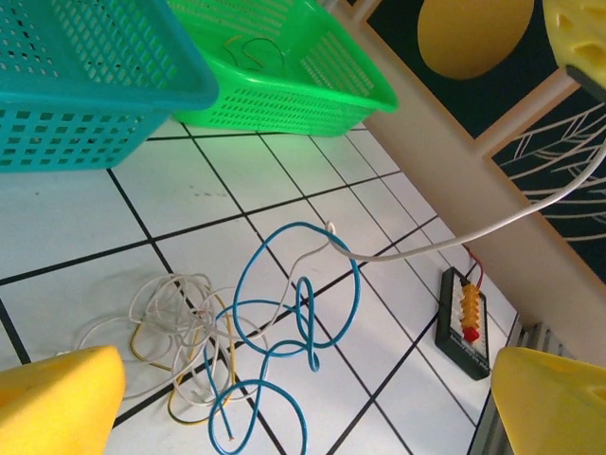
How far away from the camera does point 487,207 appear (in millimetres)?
655

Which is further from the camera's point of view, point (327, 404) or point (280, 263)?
point (280, 263)

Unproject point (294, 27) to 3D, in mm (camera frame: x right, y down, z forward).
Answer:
(-12, -331, 609)

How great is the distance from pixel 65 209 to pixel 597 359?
76.9cm

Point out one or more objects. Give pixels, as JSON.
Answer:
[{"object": "cables", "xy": [228, 332]}]

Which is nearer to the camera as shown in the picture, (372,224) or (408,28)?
(372,224)

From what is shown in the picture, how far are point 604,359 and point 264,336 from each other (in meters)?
0.619

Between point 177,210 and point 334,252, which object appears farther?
point 334,252

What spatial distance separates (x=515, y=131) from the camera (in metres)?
0.609

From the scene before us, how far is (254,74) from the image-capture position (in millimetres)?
325

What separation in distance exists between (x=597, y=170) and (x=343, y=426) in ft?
1.805

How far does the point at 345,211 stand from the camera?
1.540 ft

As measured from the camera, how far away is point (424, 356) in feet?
1.286

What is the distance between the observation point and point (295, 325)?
0.316 metres

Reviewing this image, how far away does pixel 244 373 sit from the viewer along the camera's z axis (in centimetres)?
26.4

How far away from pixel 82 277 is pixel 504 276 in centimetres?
65.6

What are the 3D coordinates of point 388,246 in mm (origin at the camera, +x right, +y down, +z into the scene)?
(113, 22, 482)

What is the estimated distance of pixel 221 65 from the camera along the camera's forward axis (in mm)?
301
